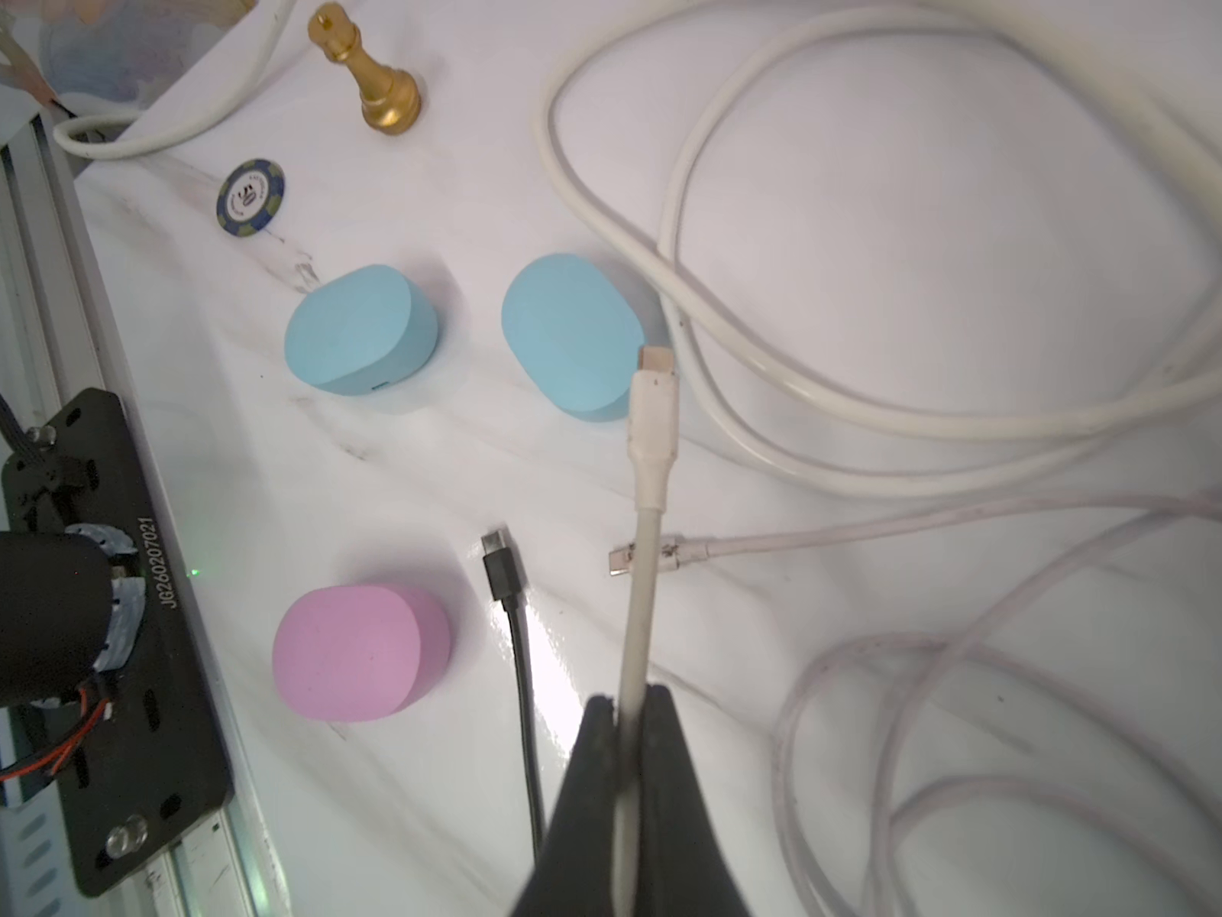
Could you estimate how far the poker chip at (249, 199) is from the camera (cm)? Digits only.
25.9
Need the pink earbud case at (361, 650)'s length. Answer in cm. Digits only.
6.1
